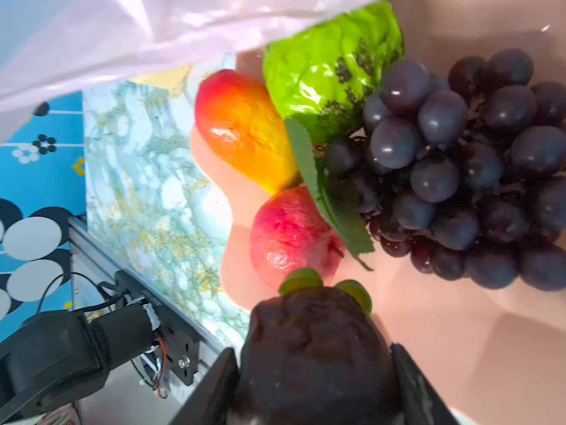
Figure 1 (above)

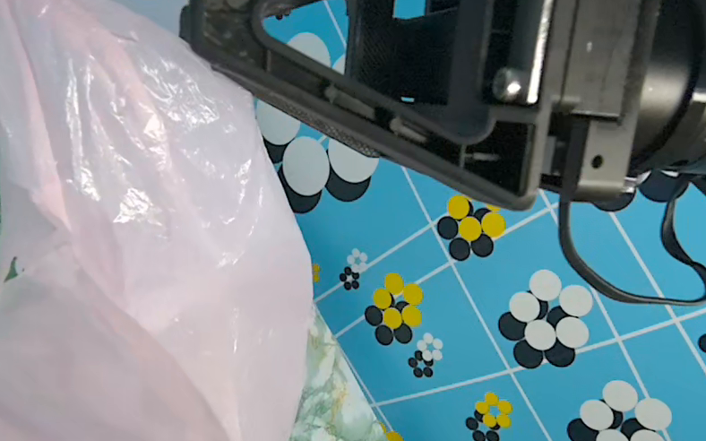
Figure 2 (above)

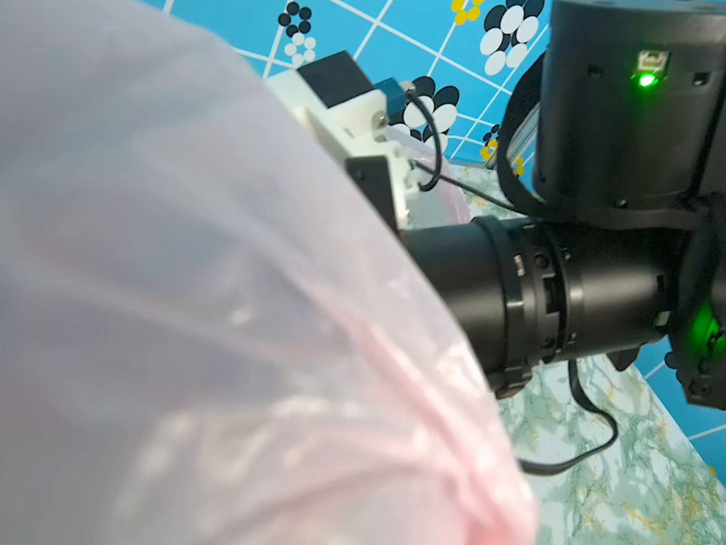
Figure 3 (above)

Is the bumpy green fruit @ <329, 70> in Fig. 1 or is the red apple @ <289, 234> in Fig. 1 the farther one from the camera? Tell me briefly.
The red apple is further.
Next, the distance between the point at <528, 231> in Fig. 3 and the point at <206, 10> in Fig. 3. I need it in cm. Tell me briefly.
About 45.3 centimetres.
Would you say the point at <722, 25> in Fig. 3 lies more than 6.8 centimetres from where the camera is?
yes
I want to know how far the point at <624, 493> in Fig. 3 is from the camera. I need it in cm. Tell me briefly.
46.7 centimetres from the camera.
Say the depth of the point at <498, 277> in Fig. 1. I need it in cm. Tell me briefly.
About 10.6 centimetres from the camera.
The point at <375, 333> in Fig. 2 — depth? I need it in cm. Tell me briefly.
It's about 85.0 centimetres away.
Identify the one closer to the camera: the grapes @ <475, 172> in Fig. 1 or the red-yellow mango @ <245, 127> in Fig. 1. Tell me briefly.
Looks like the grapes.
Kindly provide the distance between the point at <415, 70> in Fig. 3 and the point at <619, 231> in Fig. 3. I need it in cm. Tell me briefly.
Around 55.3 centimetres, point to point.
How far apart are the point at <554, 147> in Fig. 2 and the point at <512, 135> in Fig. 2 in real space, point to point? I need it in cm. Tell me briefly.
1.0 centimetres
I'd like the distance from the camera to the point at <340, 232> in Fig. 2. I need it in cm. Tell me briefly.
84.7 centimetres from the camera.
